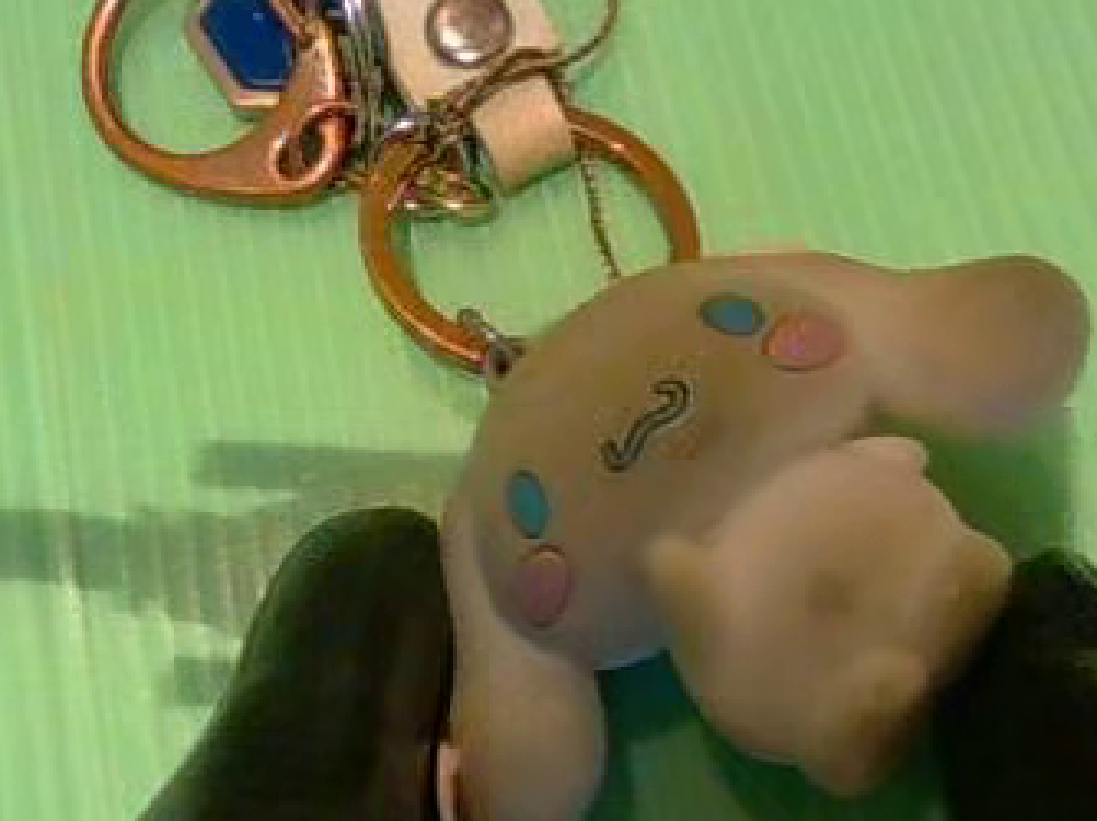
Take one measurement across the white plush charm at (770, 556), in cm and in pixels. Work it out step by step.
Real span: about 3.7 cm
Edge pixels: (444, 552), (1006, 559)
Span in pixels = sqrt((1006 - 444)^2 + (559 - 552)^2) = 562 px
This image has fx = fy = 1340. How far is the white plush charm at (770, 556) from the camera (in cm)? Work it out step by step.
Distance from the camera = focal length * real span / span in pixels = 1340 * 3.7 / 562 = 8.8 cm
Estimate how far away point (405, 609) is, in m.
0.087
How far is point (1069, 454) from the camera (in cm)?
11.4
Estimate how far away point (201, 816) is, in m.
0.066
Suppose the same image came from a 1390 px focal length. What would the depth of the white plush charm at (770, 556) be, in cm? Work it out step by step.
Distance from the camera = focal length * real span / span in pixels = 1390 * 3.7 / 562 = 9.2 cm
